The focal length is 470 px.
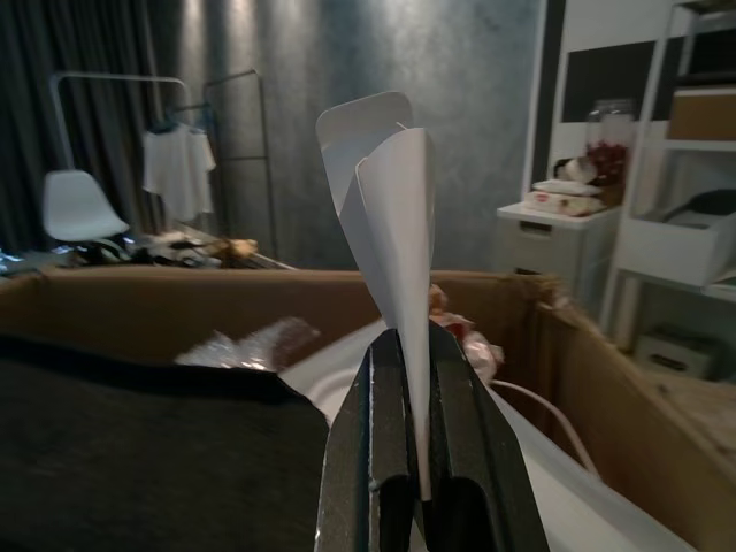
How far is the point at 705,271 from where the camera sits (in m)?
1.024

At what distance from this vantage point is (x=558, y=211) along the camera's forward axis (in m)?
1.235

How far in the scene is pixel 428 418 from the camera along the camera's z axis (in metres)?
0.076

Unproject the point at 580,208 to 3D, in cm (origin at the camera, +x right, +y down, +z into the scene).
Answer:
(55.3, -16.7, 122.1)

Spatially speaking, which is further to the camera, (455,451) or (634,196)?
(634,196)

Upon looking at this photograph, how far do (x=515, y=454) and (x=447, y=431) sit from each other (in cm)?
1.1

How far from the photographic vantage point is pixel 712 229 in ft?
3.365

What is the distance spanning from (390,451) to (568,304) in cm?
25.4

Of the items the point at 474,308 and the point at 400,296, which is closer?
the point at 400,296

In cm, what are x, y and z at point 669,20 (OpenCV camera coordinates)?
(69.3, -58.2, 107.3)

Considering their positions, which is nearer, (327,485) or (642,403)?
(327,485)

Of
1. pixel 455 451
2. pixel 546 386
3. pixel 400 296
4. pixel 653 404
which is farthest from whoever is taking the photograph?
pixel 546 386

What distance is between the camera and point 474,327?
1.063ft

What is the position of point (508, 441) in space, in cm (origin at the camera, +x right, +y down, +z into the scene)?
(2.1, 2.6, 7.1)

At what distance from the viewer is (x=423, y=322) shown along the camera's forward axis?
8.8cm

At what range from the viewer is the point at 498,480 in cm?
6.5

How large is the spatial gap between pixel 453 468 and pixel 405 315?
0.105ft

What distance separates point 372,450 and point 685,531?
7.20 inches

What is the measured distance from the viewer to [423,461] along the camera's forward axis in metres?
0.070

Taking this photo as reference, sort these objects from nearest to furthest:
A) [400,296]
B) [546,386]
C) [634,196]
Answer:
[400,296], [546,386], [634,196]

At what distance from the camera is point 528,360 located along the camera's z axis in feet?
1.042

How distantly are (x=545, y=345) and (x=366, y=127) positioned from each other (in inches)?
8.54

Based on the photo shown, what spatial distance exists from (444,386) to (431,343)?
1.1 cm
